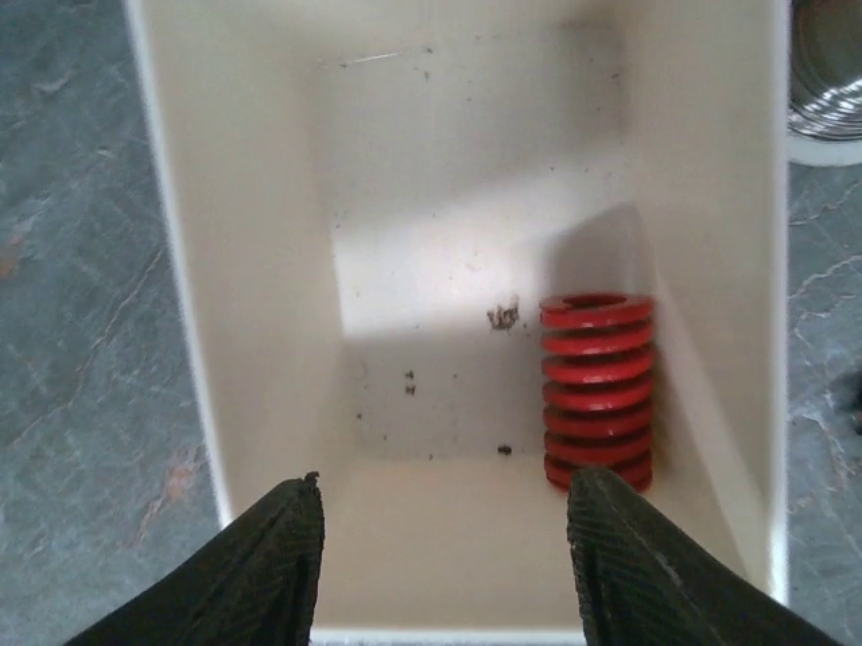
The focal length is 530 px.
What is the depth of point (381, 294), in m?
0.168
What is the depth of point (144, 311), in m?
0.186
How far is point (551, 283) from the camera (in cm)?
16.0
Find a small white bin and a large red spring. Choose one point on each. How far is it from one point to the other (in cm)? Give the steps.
Small white bin: pixel (387, 168), depth ≈ 16.3 cm
Large red spring: pixel (597, 339), depth ≈ 13.3 cm
Difference in the image plane ≈ 7.5 cm
Depth difference = 16.3 - 13.3 = 3.0 cm
Straight-line distance = √(difference in the image plane² + depth difference²) = √(7.5² + 3.0²) = 8.1 cm
